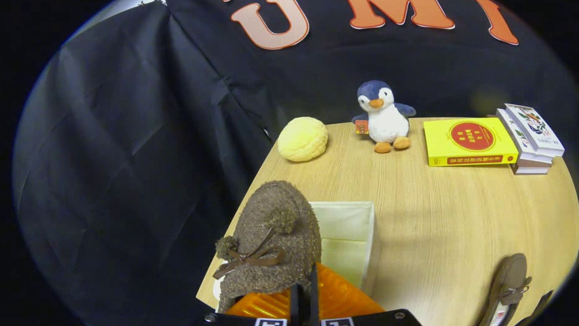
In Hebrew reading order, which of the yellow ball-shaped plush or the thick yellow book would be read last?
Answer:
the yellow ball-shaped plush
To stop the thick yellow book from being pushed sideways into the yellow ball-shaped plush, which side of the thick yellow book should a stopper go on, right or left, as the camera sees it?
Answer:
left
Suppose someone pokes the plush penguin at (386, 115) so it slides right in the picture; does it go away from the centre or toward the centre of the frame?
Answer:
away from the centre
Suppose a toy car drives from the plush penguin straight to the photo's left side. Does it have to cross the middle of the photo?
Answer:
yes
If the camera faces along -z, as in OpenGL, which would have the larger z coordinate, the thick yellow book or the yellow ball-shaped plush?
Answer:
the thick yellow book
